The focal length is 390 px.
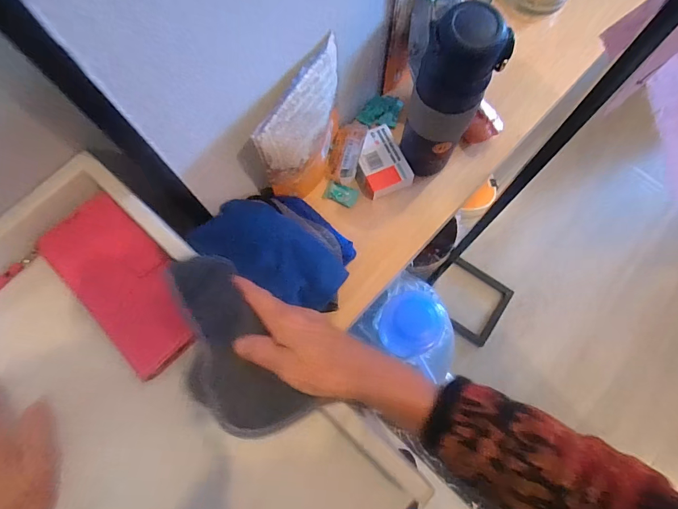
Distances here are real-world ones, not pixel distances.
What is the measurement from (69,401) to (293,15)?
1.244 ft

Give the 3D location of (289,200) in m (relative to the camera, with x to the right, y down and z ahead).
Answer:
(-0.062, -0.069, 0.495)

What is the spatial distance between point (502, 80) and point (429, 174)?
196 mm

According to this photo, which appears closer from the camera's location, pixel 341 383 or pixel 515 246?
pixel 341 383

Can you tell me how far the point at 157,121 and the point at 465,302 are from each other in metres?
0.929

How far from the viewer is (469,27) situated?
0.334 meters

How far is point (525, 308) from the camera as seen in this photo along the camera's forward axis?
1068 millimetres

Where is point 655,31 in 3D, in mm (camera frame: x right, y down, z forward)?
(263, -185, 324)

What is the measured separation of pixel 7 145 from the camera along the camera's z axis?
33.1cm

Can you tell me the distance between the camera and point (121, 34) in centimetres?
23.0

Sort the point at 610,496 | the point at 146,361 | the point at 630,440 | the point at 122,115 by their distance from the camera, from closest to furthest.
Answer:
the point at 610,496
the point at 122,115
the point at 146,361
the point at 630,440

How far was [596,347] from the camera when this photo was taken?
40.42 inches

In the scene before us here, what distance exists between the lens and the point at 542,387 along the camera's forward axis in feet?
3.357

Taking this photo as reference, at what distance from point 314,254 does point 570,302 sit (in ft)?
2.965

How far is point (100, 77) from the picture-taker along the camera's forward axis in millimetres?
237

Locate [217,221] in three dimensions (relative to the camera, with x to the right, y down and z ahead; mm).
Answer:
(-135, -37, 430)

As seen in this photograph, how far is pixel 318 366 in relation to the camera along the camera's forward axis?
0.877ft

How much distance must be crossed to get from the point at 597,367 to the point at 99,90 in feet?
3.931

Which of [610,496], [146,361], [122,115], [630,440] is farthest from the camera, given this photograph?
[630,440]

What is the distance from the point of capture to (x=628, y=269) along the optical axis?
101.4cm

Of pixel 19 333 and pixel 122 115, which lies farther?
pixel 19 333

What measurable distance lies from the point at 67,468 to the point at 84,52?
304mm

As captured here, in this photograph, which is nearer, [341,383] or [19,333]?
[341,383]
